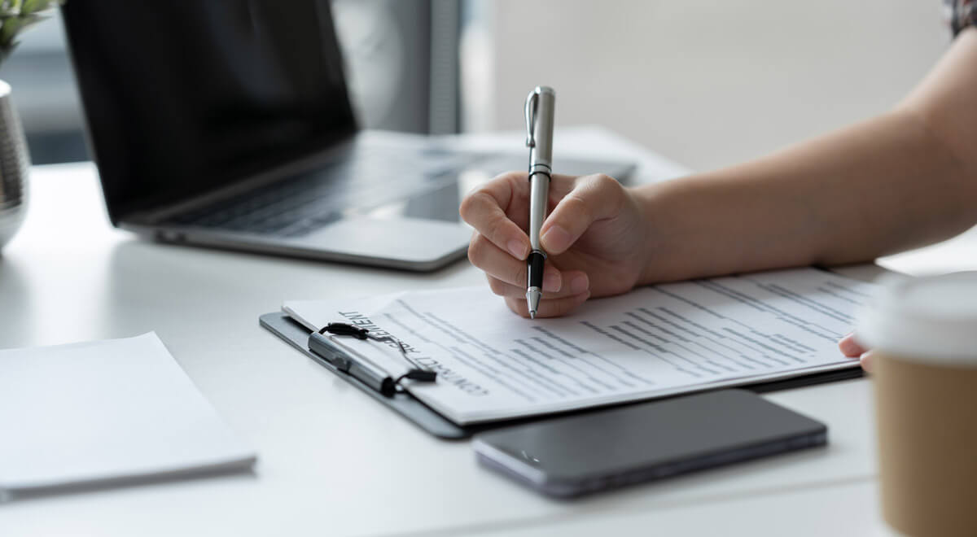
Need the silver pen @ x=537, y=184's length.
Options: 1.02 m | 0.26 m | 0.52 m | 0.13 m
0.13 m
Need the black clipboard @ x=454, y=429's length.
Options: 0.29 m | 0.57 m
0.29 m
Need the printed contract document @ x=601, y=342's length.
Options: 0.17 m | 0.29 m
0.29 m
